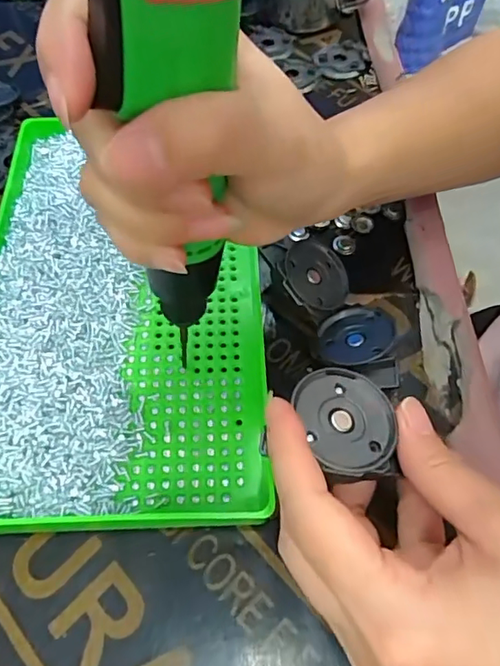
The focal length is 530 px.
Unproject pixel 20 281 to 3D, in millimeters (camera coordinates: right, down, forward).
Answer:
(-121, -28, 273)

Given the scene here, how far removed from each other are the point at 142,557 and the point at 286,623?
69mm

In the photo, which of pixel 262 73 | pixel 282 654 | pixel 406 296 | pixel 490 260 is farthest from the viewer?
pixel 490 260

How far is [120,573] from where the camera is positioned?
0.825ft

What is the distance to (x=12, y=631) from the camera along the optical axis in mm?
241

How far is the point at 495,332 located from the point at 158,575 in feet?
1.004

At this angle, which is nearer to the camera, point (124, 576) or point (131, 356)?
point (124, 576)

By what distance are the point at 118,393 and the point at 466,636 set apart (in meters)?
0.177

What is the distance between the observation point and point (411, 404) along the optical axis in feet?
0.725

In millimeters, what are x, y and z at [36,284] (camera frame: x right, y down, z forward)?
(-111, -25, 269)

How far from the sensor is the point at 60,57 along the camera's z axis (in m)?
0.127

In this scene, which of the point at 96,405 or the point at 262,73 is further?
the point at 96,405

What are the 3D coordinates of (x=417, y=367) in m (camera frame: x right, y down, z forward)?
(0.091, 0.018, 0.296)

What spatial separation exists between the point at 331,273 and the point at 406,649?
0.619ft

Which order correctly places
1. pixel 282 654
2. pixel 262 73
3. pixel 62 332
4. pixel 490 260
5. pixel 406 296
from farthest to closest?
pixel 490 260, pixel 406 296, pixel 62 332, pixel 282 654, pixel 262 73

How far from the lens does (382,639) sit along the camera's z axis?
0.163 m

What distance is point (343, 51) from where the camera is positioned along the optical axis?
0.408 metres

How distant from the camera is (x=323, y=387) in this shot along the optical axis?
22.6 cm

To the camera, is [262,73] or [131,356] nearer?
[262,73]

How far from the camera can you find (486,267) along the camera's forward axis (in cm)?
113.2

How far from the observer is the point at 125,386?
274 mm

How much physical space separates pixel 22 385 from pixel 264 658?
0.158 metres

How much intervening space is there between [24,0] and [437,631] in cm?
54.6
